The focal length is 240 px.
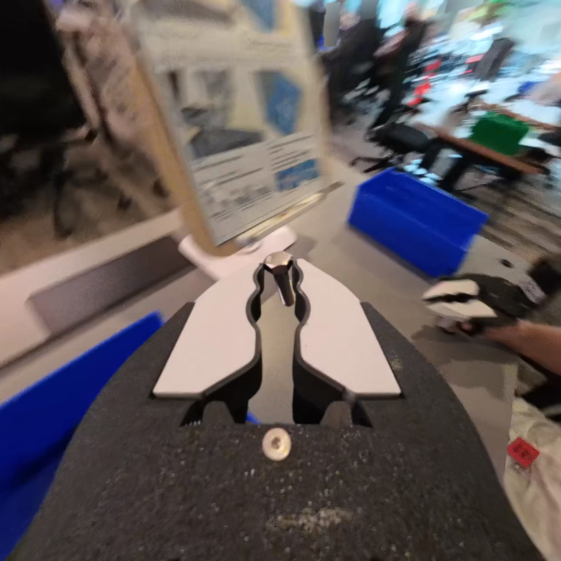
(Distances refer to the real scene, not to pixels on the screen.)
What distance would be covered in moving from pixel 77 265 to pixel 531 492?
87.4cm

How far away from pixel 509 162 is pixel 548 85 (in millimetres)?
1099

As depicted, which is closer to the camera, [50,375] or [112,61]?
[50,375]

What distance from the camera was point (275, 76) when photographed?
1.114ft

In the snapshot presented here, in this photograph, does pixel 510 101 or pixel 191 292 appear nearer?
pixel 191 292

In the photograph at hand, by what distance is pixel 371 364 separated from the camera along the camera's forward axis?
70mm

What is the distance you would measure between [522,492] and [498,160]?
1.68 m

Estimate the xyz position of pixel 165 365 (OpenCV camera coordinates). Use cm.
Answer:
(-3.4, 2.5, 6.9)

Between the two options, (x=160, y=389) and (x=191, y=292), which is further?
(x=191, y=292)

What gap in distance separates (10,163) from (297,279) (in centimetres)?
234.4

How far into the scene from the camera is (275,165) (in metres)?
0.37

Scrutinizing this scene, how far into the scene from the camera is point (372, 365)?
0.228 feet

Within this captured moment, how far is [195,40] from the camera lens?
25.7 cm

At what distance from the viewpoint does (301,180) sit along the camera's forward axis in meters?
0.43

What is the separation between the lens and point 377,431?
52 mm

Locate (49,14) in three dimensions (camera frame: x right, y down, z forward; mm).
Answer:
(-960, -1106, 979)

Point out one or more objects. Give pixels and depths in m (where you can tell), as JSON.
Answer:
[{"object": "silver hex-head steel bolt", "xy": [280, 278], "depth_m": 0.140}, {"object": "blue bin", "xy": [416, 218]}]

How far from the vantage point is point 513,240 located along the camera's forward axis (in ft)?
7.01
